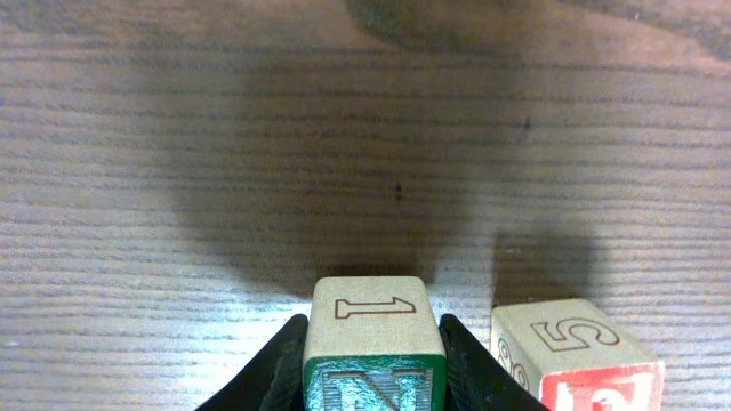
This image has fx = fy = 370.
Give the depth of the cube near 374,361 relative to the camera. 75mm
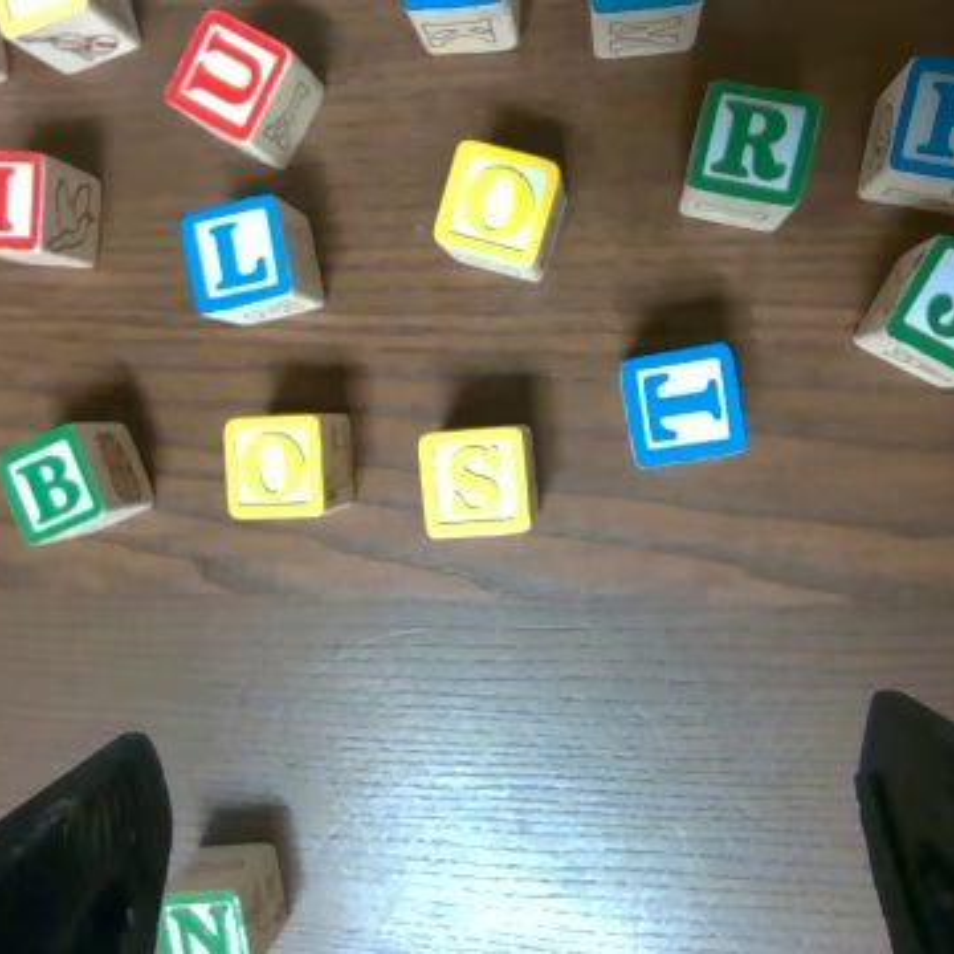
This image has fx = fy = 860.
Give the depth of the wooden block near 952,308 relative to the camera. 223mm
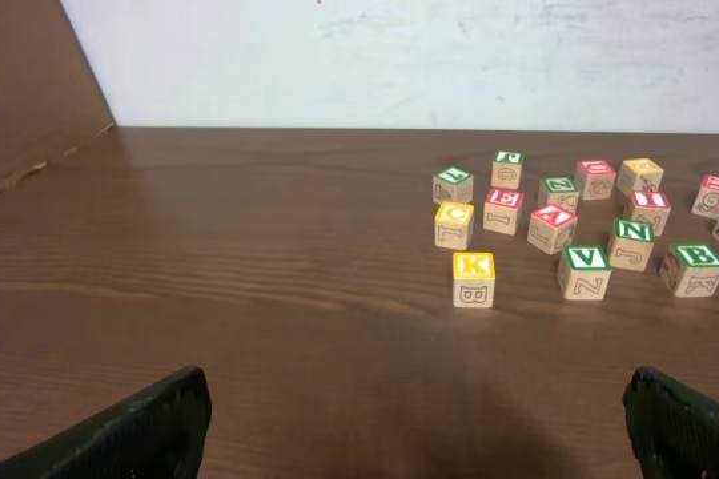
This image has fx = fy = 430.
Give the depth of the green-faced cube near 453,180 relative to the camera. 426mm
